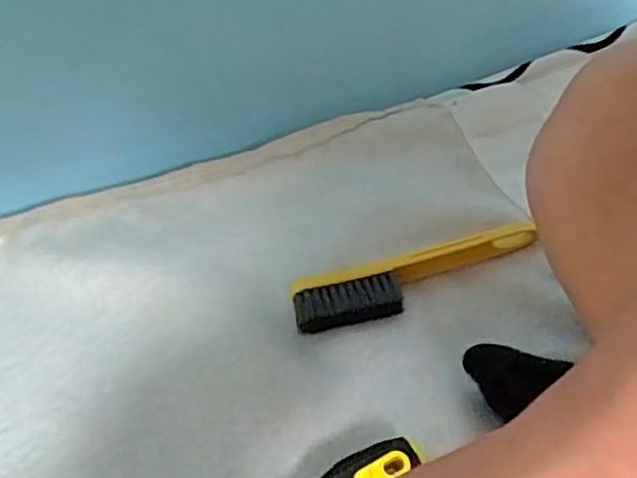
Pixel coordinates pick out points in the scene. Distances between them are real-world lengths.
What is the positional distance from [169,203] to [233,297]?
0.103m

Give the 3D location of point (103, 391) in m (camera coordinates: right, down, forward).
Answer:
(-0.126, 0.090, 0.381)

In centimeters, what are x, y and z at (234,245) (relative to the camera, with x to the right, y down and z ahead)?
(-5.9, 0.4, 45.2)

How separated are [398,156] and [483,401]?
20.0cm

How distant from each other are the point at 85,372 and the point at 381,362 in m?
0.178

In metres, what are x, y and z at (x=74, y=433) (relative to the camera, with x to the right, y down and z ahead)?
(-0.137, 0.109, 0.365)

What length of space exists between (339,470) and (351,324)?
3.99 inches

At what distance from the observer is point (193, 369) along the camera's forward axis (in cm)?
38.3

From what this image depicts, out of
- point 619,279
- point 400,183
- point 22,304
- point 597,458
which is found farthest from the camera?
point 400,183

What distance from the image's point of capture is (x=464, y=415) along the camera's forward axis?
13.94 inches

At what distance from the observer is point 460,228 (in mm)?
445

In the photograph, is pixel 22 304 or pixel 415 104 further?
pixel 415 104

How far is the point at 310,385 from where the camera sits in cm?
37.1

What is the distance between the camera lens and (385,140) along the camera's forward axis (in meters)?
0.493

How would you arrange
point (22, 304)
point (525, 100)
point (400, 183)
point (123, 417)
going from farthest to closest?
point (525, 100)
point (400, 183)
point (22, 304)
point (123, 417)

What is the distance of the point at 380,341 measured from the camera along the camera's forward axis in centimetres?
38.9

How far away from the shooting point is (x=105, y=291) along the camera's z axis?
1.378ft

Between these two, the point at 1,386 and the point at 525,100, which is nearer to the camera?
the point at 1,386

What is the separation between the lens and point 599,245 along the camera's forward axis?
0.929 ft

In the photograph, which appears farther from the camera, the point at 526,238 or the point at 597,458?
the point at 526,238

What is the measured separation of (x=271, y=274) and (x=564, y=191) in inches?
8.17

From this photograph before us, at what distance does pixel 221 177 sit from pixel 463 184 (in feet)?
0.588

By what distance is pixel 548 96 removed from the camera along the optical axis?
1.763 feet
